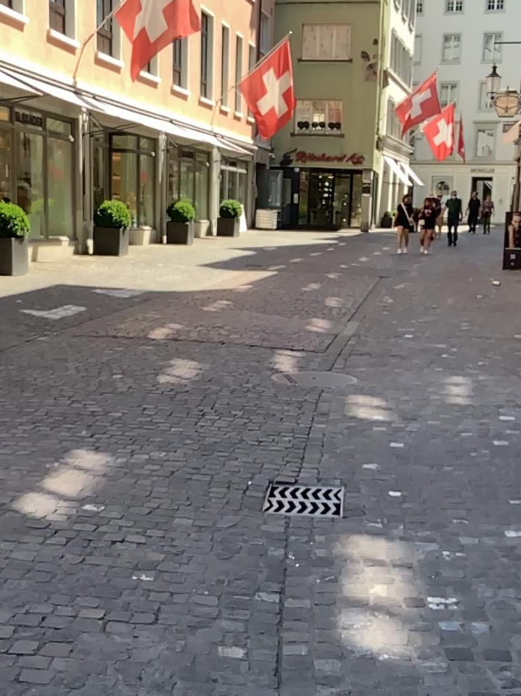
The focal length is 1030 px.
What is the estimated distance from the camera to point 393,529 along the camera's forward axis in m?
4.49

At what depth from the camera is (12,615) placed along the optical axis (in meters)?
3.37

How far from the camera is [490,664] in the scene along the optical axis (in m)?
3.11

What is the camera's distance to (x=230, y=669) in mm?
3048

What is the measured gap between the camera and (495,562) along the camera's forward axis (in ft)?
13.3

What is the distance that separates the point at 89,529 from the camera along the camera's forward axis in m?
4.32

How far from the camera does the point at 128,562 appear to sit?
3962mm

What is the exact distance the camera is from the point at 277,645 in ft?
10.6
